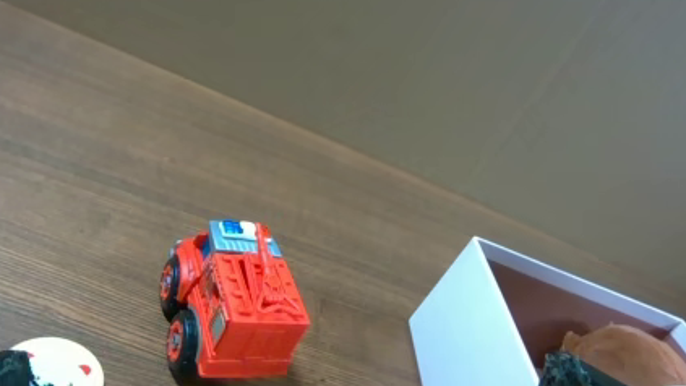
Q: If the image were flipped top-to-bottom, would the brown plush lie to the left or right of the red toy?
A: Right.
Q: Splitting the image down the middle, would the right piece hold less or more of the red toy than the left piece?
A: Less.
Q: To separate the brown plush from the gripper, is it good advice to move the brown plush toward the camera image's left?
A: No.
